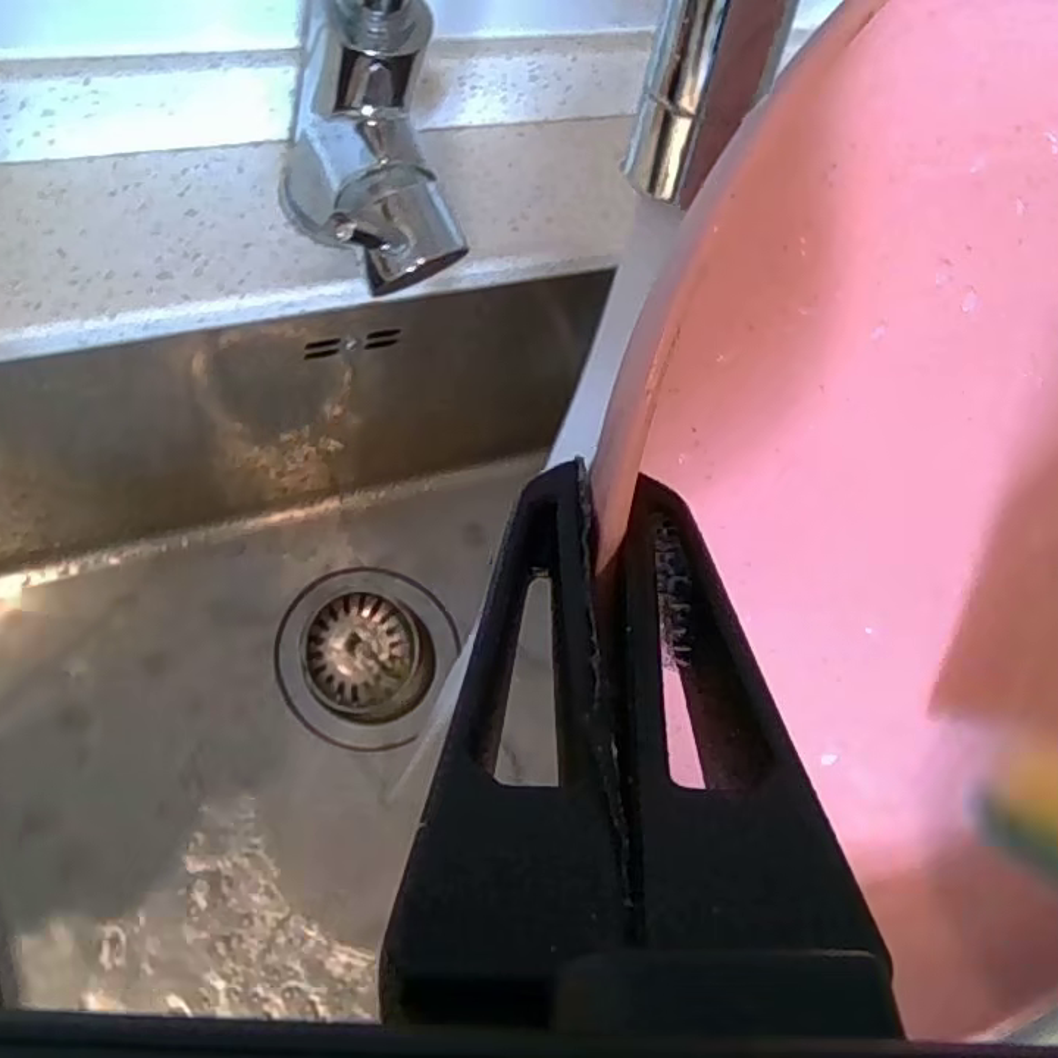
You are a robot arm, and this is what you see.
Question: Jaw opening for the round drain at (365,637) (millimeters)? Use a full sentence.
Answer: For the round drain at (365,637), the width is 106 mm.

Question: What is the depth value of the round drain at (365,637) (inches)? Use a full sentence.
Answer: Seen from the camera, the round drain at (365,637) lies at a depth of 24 in.

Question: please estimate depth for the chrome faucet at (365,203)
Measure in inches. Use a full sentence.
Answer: Along the camera's viewing axis, the chrome faucet at (365,203) is 15 in out.

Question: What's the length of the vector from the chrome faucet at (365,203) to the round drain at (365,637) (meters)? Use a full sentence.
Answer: A straight line from the chrome faucet at (365,203) to the round drain at (365,637) would be 0.31 m long.

